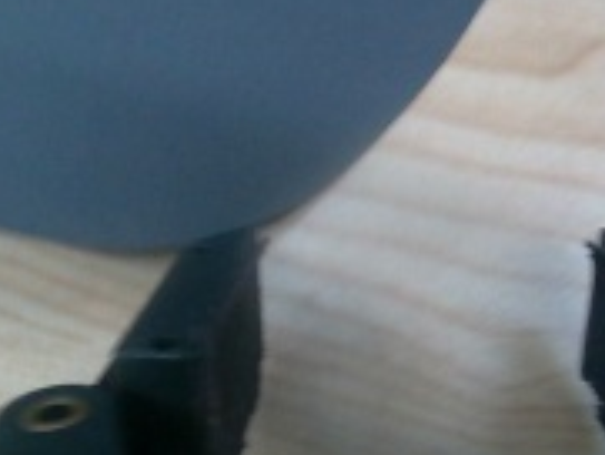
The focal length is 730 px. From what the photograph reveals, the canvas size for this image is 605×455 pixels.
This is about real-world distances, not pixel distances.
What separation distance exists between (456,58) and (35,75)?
83 millimetres

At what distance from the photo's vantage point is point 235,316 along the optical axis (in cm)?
8.5

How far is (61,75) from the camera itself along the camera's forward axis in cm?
14.7

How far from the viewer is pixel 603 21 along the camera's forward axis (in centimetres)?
14.7

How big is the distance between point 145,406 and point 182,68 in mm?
89

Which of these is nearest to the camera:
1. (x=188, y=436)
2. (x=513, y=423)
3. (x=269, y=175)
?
(x=188, y=436)

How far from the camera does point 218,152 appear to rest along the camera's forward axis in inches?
5.38

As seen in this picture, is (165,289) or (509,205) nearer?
(165,289)

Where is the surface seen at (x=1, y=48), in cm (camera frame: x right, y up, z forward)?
(-6.0, 3.6, 15.0)

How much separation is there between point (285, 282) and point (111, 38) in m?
0.064

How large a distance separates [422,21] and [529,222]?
0.158 ft

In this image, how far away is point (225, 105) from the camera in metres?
0.141

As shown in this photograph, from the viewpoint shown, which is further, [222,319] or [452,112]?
[452,112]

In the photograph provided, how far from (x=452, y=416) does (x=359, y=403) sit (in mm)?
15

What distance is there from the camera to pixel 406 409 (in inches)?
4.53

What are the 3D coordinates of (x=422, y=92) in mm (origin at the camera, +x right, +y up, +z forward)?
(24, 26, 142)

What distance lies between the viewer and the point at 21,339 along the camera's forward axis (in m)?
0.123

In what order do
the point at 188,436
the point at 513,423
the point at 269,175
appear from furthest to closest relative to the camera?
the point at 269,175
the point at 513,423
the point at 188,436

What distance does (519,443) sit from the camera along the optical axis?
0.112 m

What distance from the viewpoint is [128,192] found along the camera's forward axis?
0.134 m

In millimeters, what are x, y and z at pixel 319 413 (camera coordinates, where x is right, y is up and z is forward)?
(3, -30, 115)

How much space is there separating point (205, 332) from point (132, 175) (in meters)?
0.068

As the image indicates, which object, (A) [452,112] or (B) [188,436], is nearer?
(B) [188,436]
